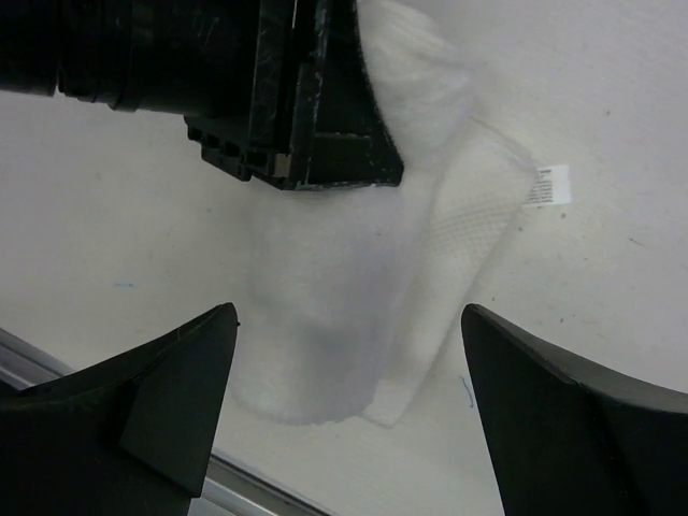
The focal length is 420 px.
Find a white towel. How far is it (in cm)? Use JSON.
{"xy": [361, 274], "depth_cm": 21.1}
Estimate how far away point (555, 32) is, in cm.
25.1
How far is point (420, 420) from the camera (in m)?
0.296
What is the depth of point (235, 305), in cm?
30.1
